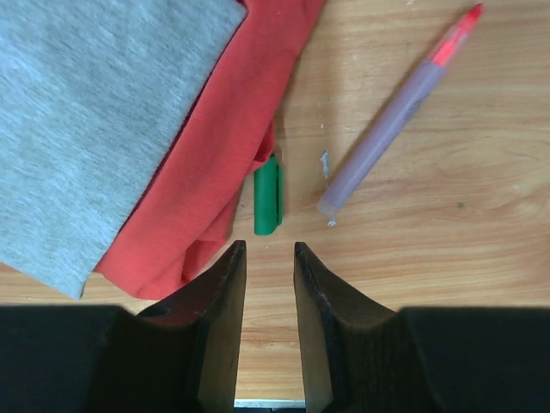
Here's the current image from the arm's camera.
Estimate the distance from the camera to the point at (x=44, y=49).
A: 10 in
B: 20 in
C: 2 in
D: 5 in
-> D
What is the depth value of the point at (x=73, y=70)?
A: 3 in
B: 5 in
-> B
What's the camera's distance to the point at (x=375, y=97)?
A: 4 in
B: 6 in
-> B
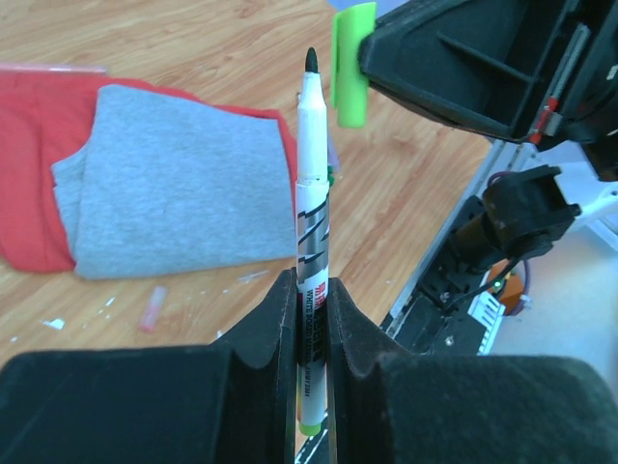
Estimate the distance from the camera to the point at (x=540, y=306).
A: 9 in
B: 20 in
C: 6 in
D: 14 in
-> B
What is the depth value of the point at (x=420, y=145)?
A: 15 in
B: 7 in
C: 23 in
D: 10 in
-> C
What's the camera's distance to the point at (x=125, y=83)?
A: 9 in
B: 16 in
C: 27 in
D: 45 in
-> B
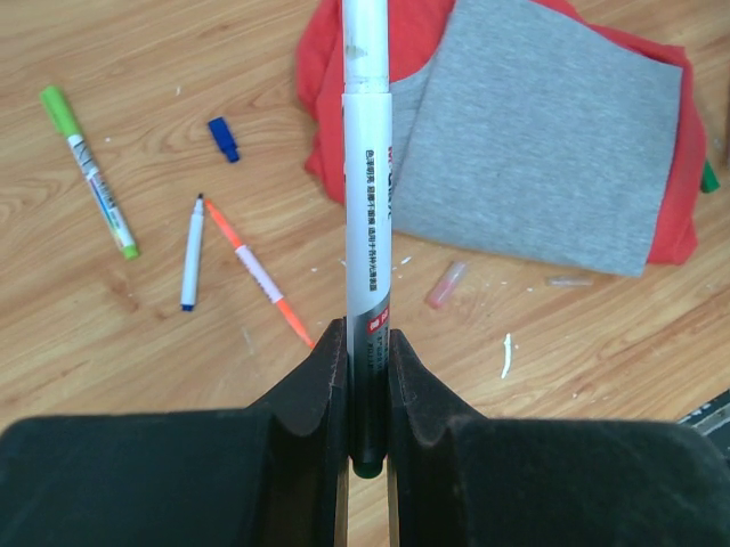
Estimate the distance from the camera to the point at (x=69, y=374).
A: 12 in
B: 6 in
-> A
What is the depth value of the point at (x=626, y=349)?
A: 14 in
B: 33 in
C: 21 in
D: 50 in
-> A
What's the camera's distance to the point at (x=443, y=353)?
A: 8 in
B: 13 in
-> B
